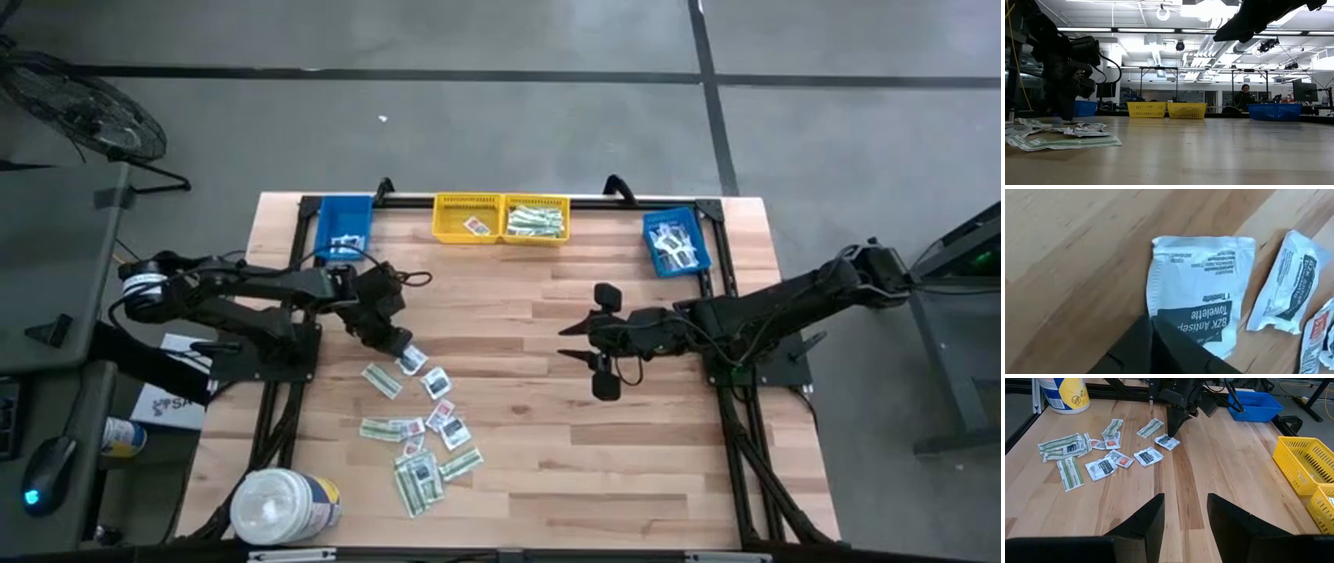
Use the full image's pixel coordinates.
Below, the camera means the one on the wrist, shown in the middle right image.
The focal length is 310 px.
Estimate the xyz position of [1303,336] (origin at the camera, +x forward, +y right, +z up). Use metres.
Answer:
(0.202, 0.080, -0.033)

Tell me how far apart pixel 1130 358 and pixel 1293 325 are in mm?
137

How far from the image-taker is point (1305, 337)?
20.5 centimetres

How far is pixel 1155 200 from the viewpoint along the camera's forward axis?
9.3cm

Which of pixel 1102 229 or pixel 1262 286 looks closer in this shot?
pixel 1102 229

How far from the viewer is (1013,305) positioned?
7.3 cm

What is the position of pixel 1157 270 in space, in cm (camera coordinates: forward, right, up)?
(10.3, -0.4, 0.3)

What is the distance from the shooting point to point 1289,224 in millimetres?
151

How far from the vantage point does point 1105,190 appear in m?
0.081

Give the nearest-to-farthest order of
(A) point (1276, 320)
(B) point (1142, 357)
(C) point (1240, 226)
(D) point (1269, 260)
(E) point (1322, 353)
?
(B) point (1142, 357), (C) point (1240, 226), (D) point (1269, 260), (A) point (1276, 320), (E) point (1322, 353)

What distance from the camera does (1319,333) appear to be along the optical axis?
217mm

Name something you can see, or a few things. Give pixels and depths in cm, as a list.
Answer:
- white wipe packet [1198, 293]: 11.9 cm

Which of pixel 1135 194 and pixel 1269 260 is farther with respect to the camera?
pixel 1269 260

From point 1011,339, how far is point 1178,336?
4.5 centimetres

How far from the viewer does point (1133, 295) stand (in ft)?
0.326

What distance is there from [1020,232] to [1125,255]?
0.032 m

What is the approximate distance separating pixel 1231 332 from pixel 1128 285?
2.46 inches

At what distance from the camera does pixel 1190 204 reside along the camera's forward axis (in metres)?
0.104
